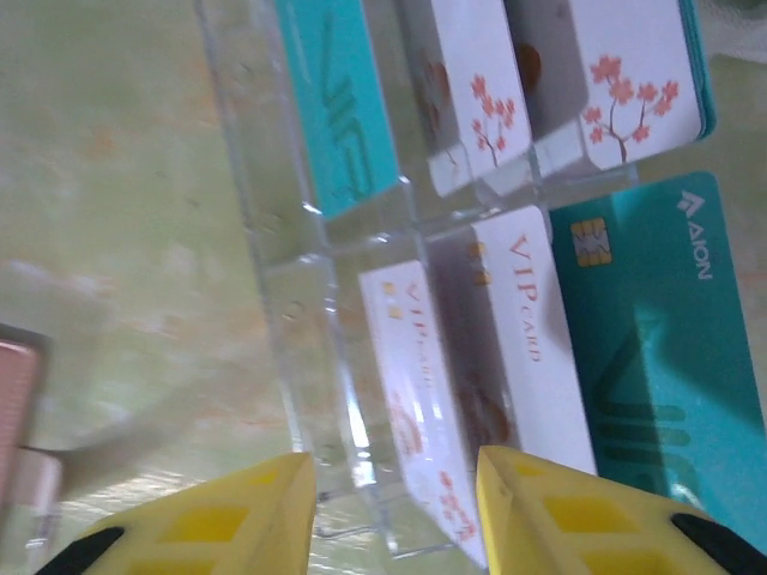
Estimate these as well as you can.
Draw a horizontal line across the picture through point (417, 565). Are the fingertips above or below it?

above

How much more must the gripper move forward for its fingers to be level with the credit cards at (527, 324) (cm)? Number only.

3

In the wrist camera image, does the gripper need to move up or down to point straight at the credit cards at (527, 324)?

up

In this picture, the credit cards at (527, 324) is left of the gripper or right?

right

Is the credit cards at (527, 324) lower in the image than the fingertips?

no

